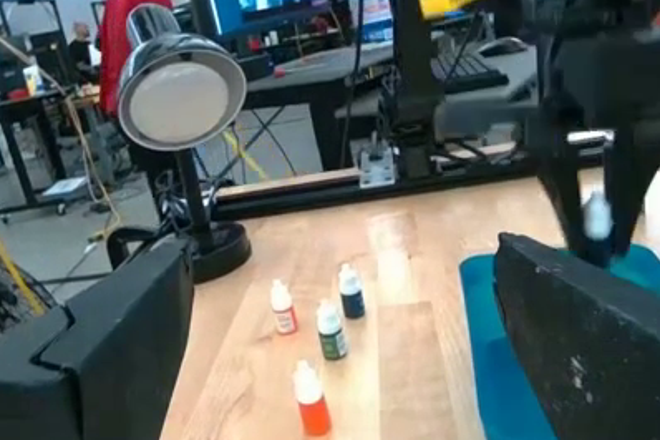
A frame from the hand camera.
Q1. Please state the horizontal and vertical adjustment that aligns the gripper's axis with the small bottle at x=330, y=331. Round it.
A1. Aligning the claw with the small bottle at x=330, y=331 in the gripper's own frame takes 2 centimeters to the right and 22 centimeters down.

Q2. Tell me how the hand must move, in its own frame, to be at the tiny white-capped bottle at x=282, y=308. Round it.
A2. Travel 2 centimeters to the left, 24 centimeters down and 32 centimeters forward.

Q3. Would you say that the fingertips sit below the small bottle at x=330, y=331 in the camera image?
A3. No.

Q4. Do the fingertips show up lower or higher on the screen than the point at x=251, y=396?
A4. In the camera image, the fingertips appear higher than the point at x=251, y=396.

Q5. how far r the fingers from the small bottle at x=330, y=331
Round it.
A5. approx 34 centimeters

